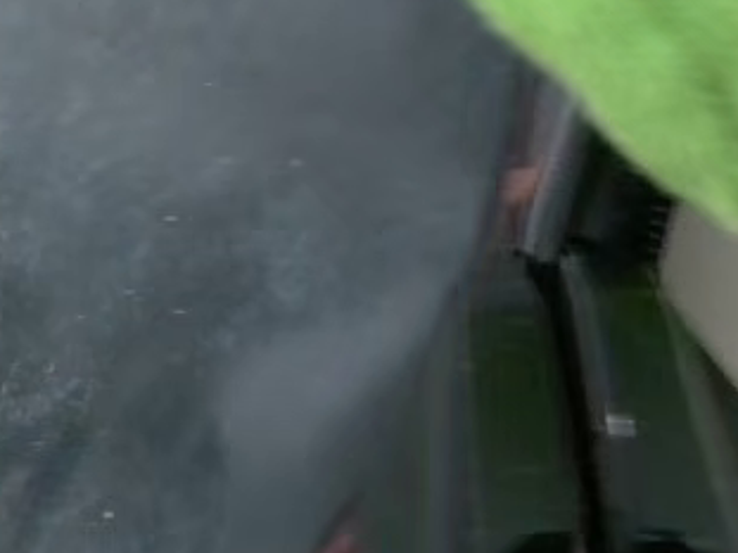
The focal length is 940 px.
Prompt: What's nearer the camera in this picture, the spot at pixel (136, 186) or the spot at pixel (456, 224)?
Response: the spot at pixel (456, 224)

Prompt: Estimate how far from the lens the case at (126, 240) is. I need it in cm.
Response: 12.1 cm

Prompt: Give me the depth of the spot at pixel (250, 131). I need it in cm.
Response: 11.7 cm

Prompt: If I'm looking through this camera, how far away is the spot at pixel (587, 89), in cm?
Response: 7.5 cm

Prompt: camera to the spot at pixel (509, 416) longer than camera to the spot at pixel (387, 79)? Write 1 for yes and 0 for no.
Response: 0

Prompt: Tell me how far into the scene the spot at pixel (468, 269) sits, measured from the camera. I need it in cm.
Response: 9.4 cm

